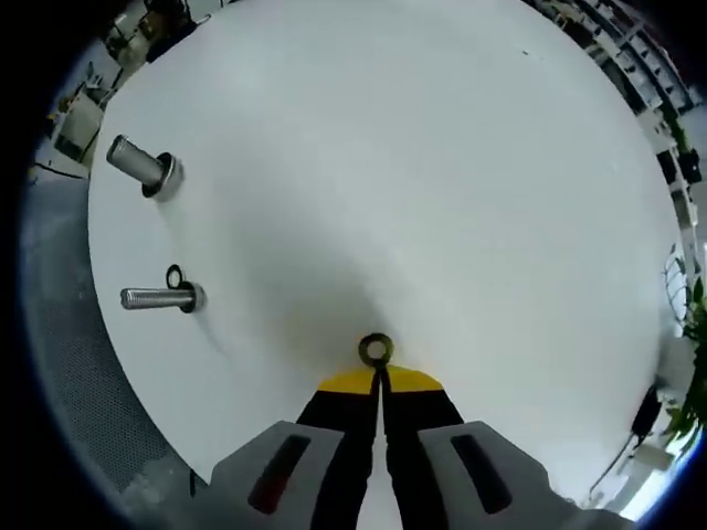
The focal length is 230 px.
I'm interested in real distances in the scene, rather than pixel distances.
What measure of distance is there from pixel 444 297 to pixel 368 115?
0.429ft

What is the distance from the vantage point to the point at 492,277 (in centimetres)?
13.5

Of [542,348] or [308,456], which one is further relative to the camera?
[542,348]

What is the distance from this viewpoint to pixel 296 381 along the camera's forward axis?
4.77 inches

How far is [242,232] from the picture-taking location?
0.126 meters

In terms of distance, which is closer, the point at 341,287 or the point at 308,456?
the point at 308,456

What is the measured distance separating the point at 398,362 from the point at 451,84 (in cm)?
21.9

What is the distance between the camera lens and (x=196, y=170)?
0.127 m

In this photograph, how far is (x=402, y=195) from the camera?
135mm

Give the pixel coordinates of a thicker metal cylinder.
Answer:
(141,163)

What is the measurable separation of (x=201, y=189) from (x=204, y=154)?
31mm

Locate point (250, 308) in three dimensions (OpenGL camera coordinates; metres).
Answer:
(-0.070, -0.025, -0.123)

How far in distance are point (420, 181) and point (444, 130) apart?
5.0 cm

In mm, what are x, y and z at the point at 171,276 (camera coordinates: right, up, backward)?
(-136, -8, -117)

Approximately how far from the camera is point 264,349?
0.398 feet

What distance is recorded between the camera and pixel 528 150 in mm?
147

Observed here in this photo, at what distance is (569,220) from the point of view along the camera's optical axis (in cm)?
14.6

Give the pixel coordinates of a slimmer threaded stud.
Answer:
(155, 297)
